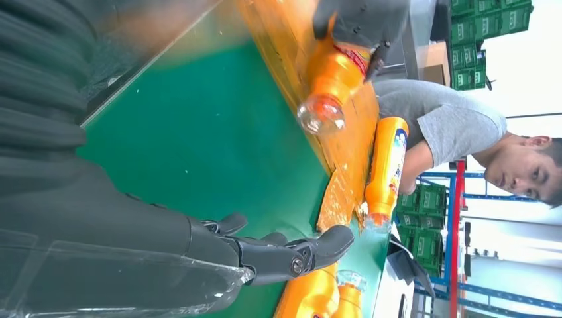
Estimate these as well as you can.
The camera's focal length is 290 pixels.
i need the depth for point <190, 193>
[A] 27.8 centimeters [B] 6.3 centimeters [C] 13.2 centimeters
[A]
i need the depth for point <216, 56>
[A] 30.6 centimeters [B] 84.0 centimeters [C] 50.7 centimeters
[A]
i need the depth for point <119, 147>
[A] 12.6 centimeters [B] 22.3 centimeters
[B]
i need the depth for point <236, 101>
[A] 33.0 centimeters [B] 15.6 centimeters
[A]
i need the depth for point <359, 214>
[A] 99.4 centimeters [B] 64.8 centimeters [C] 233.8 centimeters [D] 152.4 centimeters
[B]
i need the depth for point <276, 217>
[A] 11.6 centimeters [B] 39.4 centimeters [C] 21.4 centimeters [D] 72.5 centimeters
[B]
